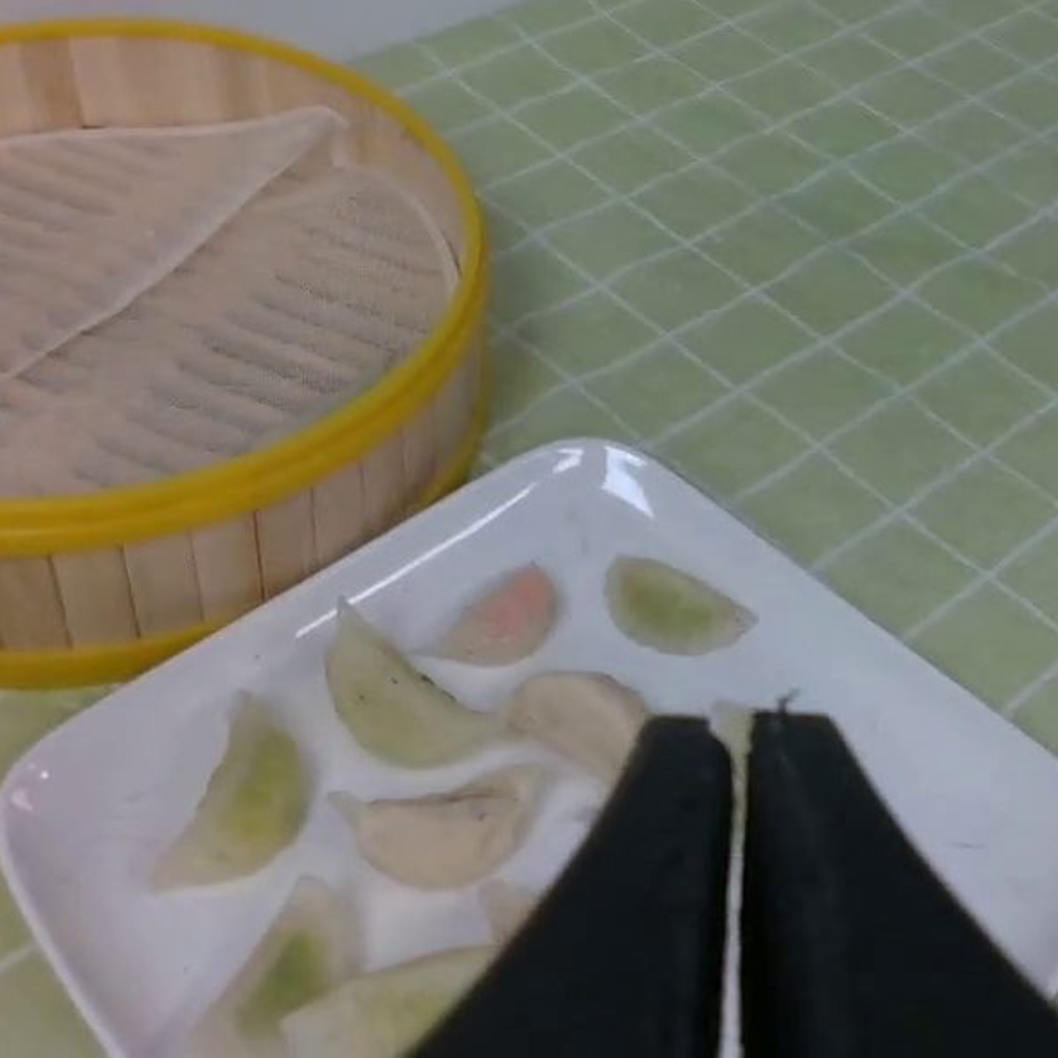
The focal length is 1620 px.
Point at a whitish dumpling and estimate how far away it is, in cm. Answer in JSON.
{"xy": [409, 722], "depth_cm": 45.7}
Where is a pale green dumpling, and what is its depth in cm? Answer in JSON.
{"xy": [249, 812], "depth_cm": 42.7}
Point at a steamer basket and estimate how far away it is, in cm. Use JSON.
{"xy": [49, 583], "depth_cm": 45.1}
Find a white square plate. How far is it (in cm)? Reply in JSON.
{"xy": [1001, 817], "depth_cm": 46.9}
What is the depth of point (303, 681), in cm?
47.4
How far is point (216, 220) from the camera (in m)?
0.598
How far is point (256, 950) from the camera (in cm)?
40.3
